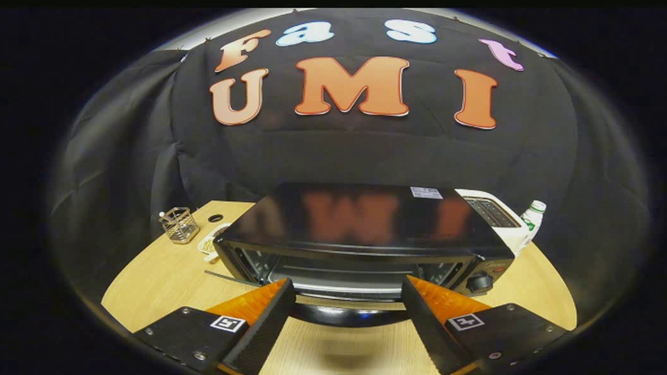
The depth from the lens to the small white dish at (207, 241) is 48.8 centimeters.
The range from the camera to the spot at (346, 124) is 77.8 centimeters.
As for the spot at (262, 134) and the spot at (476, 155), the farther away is the spot at (262, 134).
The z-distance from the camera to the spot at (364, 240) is 21.8 centimeters.
